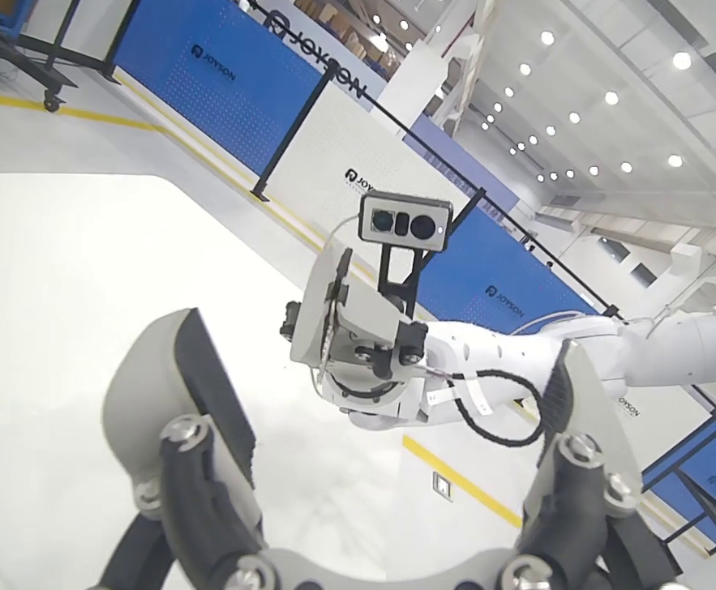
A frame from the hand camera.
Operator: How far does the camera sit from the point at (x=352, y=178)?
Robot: 3206 millimetres
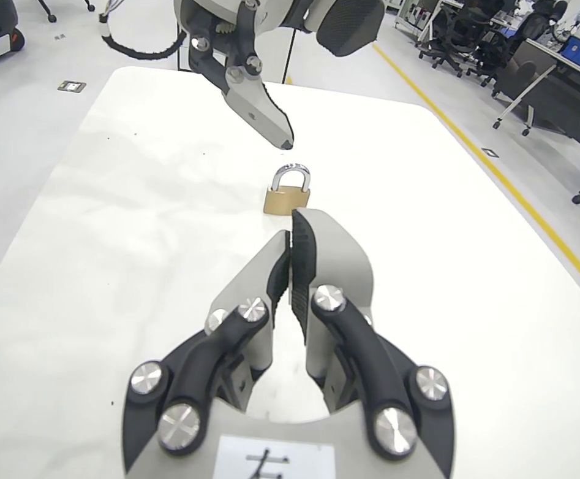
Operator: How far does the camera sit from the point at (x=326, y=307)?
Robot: 85 millimetres
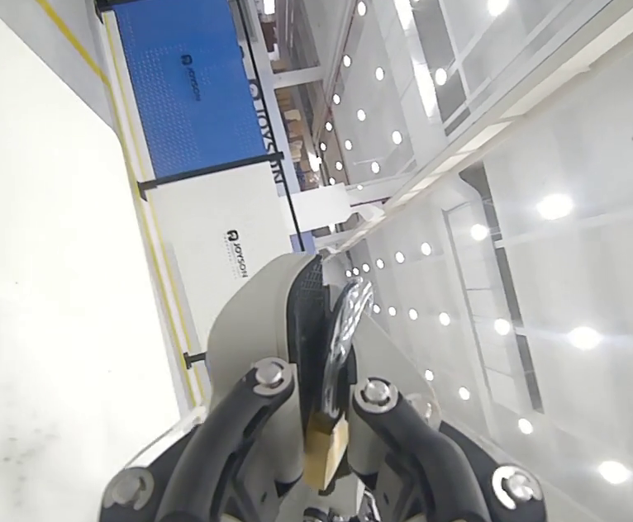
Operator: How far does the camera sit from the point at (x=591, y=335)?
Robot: 4055 millimetres
